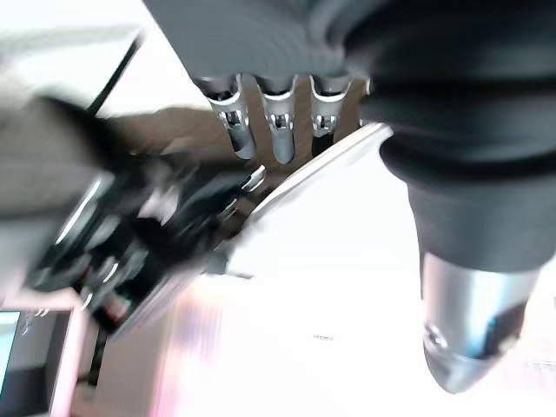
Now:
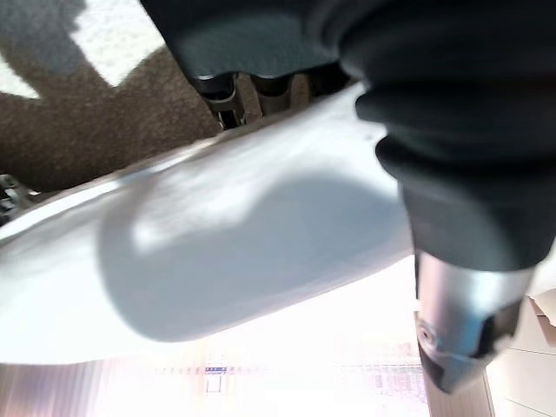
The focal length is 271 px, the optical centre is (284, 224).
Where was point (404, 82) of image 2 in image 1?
on the gripper
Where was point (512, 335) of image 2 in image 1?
on the gripper
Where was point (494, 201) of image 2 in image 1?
on the gripper
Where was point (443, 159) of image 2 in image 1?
on the gripper
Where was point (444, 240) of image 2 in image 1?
on the gripper
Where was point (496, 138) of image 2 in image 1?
on the gripper
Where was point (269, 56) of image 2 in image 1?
moved
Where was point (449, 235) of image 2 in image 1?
on the gripper
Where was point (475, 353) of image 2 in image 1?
on the gripper
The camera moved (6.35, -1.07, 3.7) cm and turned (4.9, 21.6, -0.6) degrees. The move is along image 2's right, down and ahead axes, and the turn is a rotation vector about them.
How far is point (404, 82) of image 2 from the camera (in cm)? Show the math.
Match in image 1: it moves with the camera, so can't triangulate
Depth by eye ≈ 5.2 cm
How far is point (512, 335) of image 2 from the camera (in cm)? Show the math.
Match in image 1: it moves with the camera, so can't triangulate
Depth by eye ≈ 7.5 cm
